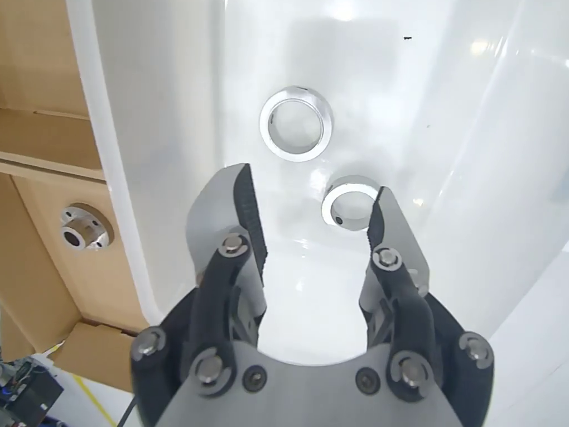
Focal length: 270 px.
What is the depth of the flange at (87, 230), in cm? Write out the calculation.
Real size ~ 4.4 cm
Edges: (87, 205), (87, 249)
Apparent size = 249 - 205 = 44 px
Distance from the camera = focal length * real size / apparent size = 270 * 4.4 / 44 = 27.0 cm
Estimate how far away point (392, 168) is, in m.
0.197
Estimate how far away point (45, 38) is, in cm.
18.1
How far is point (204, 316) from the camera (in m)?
0.069
